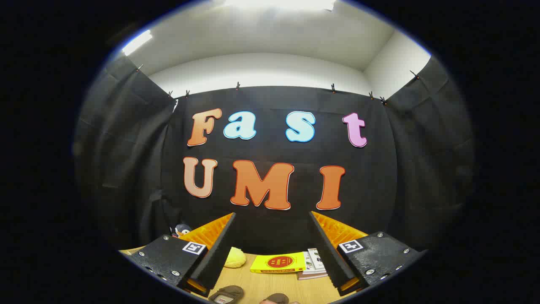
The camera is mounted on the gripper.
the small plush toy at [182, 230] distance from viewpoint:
0.53 m.
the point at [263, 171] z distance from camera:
0.82 m.
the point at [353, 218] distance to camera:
0.72 m.
